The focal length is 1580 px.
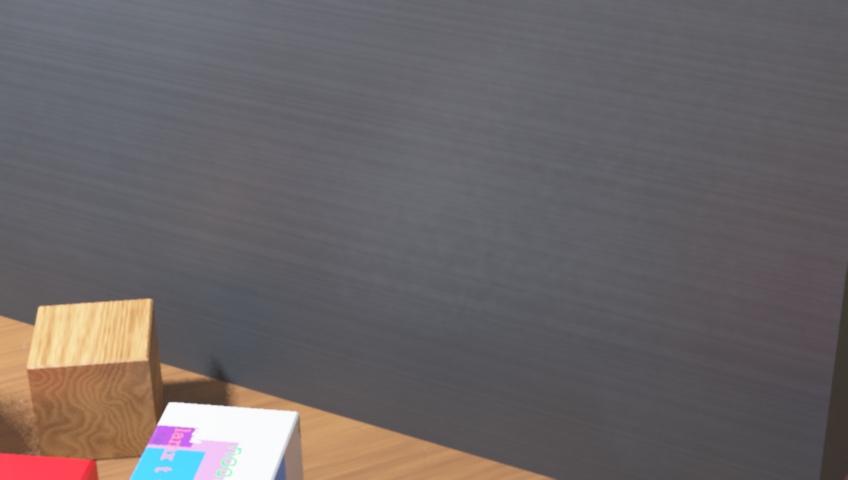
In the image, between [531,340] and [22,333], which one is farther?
[22,333]

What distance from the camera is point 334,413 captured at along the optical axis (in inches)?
22.92

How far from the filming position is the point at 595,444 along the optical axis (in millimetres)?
531

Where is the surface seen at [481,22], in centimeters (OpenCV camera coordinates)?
(1.7, -6.6, 48.0)

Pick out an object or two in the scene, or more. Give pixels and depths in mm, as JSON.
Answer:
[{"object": "cube", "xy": [95, 379], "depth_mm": 543}]

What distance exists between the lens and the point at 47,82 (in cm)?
57.7

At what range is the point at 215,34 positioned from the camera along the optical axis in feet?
1.74

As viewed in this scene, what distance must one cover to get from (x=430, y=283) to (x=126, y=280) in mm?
135

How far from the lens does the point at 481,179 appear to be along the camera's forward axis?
0.51 metres

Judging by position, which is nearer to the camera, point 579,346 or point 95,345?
point 579,346

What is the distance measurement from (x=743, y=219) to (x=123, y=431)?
0.23m

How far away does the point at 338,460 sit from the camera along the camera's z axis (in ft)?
1.83

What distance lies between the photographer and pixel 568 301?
20.09 inches

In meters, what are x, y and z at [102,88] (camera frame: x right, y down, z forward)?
(-0.115, -0.054, 0.566)

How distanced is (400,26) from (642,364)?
13.3 centimetres

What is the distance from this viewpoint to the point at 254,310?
57.8cm

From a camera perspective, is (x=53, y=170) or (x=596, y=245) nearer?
(x=596, y=245)

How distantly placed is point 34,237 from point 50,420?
0.10 metres
